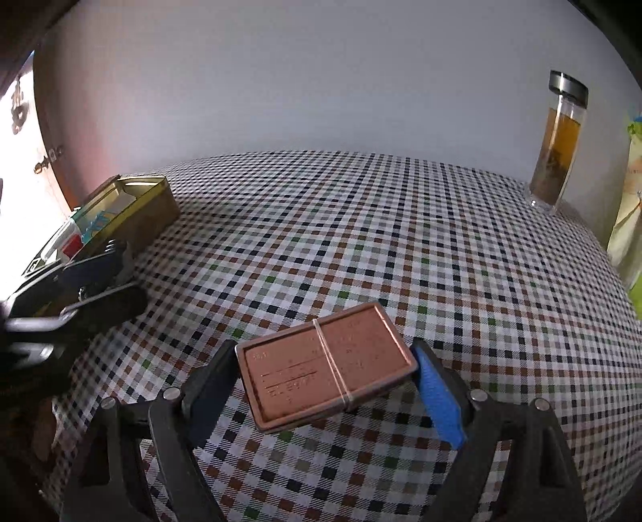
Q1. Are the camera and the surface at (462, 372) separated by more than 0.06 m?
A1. yes

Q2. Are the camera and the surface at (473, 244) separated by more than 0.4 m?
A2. no

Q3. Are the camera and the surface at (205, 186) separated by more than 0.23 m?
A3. yes

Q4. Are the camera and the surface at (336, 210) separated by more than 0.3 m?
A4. no

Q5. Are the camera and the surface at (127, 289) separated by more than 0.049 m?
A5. yes

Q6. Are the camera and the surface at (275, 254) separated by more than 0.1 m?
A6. yes

